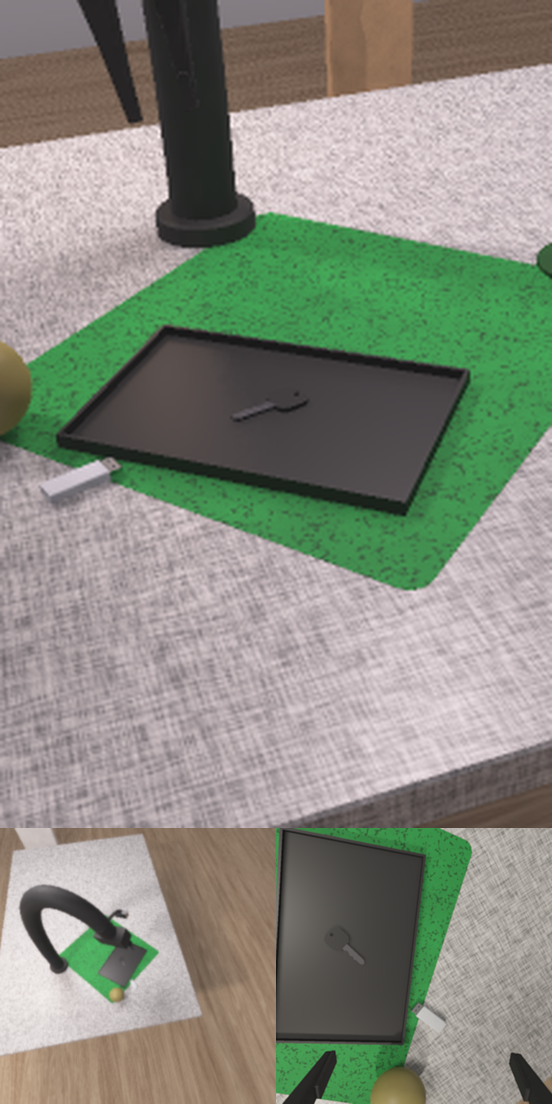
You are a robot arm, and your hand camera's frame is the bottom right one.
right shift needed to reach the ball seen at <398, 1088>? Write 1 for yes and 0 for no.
0

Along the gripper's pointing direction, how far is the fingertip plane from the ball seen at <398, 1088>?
4.8in or so.

